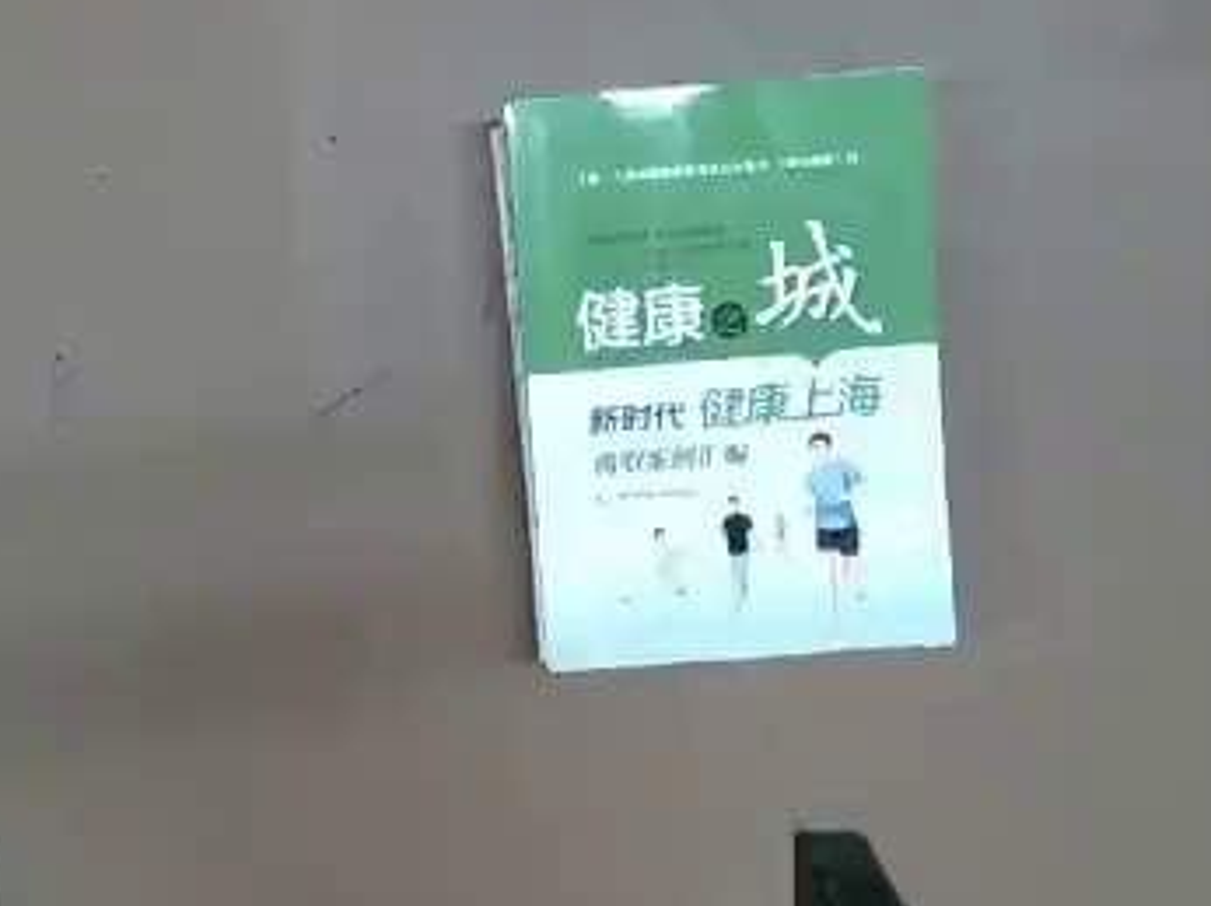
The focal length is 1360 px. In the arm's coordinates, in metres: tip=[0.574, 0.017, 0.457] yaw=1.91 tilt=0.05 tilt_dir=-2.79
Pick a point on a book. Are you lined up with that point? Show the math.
Book: pixel (712, 246)
Going straight down, the gripper lands at: (466, 421)
Gap right in the image: about 0.102 m
Gap up in the image: about 0.076 m
Image right, in the arm's axes = (cos(yaw), sin(yaw)) = (cos(1.91), sin(1.91)) = (-0.333, 0.943)
Image up, in the arm's axes = (-sin(yaw), cos(yaw)) = (-0.943, -0.333)
Move = gap right * image right + gap up * image up = 0.102 * (-0.333, 0.943) + 0.076 * (-0.943, -0.333) = (-0.106, 0.071) m
Goal = tip + move = (0.574, 0.017) + (-0.106, 0.071) = (0.468, 0.088) m
Length of the move = sqrt((-0.106)^2 + 0.071^2) = 0.128 m
Lined up (within 0.02 m)? 0.128 >= 0.02, so no
